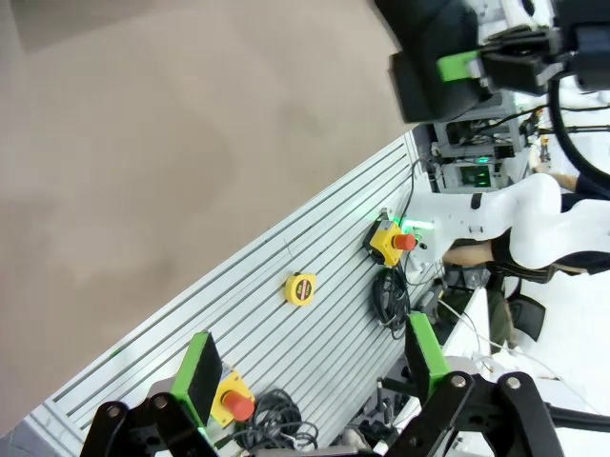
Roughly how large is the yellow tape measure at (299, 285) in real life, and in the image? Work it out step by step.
Actual size ≈ 5.9 cm
Endpoints: (298, 304), (301, 273)
Apparent size = √((301 - 298)² + (304 - 273)²) = 31 px
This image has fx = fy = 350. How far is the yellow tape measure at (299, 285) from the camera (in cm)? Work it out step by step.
Distance from the camera = focal length · actual size / apparent size = 350 · 5.9 / 31 = 66.6 cm
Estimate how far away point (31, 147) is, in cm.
23.3
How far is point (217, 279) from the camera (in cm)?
53.7
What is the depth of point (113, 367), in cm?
42.0
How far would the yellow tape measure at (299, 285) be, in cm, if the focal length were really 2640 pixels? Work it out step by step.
Distance from the camera = focal length · actual size / apparent size = 2640 · 5.9 / 31 = 502.5 cm
